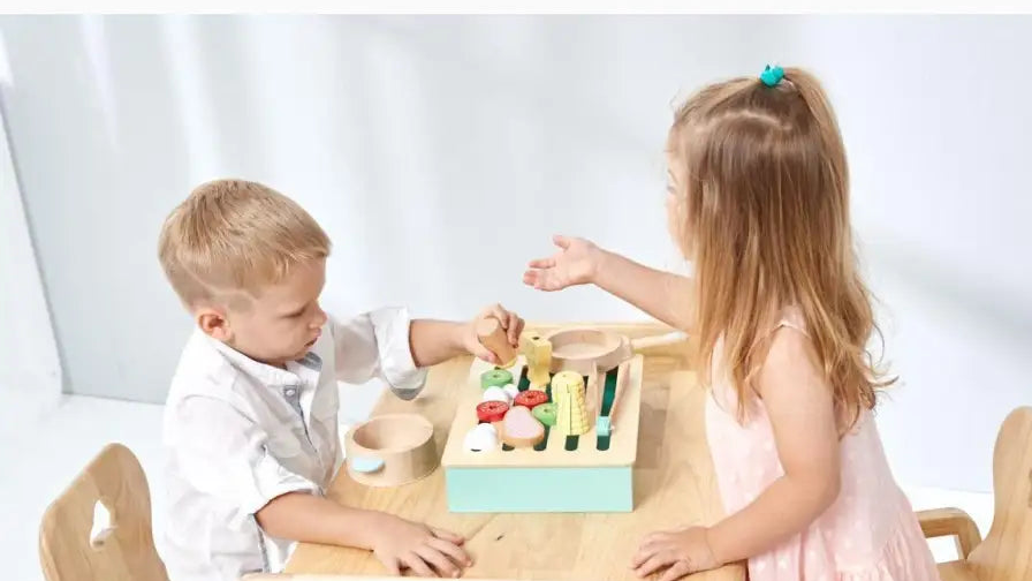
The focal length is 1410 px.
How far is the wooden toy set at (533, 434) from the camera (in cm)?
146.8
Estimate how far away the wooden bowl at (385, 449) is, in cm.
155.3
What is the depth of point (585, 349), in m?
1.684
